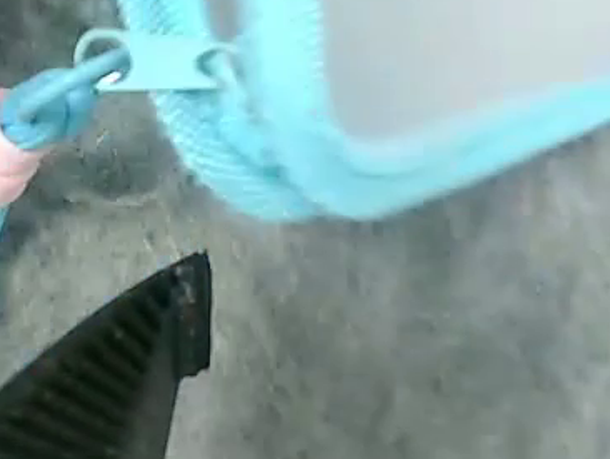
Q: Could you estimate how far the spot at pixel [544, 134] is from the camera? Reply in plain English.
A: It's about 22.3 cm away.
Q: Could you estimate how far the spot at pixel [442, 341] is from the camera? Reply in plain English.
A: It's about 22.6 cm away.
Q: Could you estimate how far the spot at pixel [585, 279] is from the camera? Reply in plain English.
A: It's about 24.6 cm away.
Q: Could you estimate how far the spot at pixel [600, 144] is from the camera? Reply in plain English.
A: It's about 24.9 cm away.
